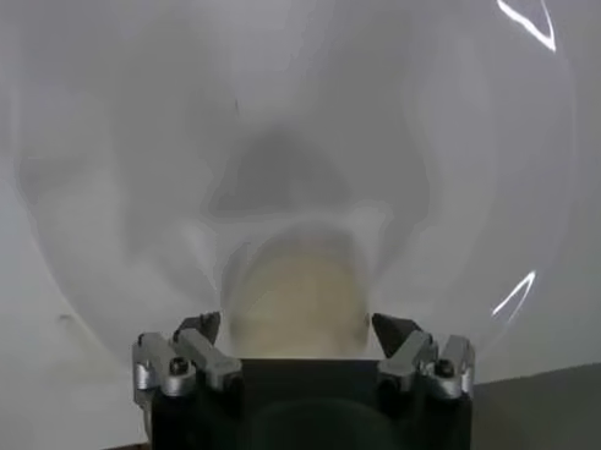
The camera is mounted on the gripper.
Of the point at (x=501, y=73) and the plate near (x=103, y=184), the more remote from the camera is the point at (x=501, y=73).
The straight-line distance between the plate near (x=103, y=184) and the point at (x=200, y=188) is 0.054 m.
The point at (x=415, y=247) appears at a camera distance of 0.266 m.
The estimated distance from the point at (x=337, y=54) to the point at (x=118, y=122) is 0.134 m.
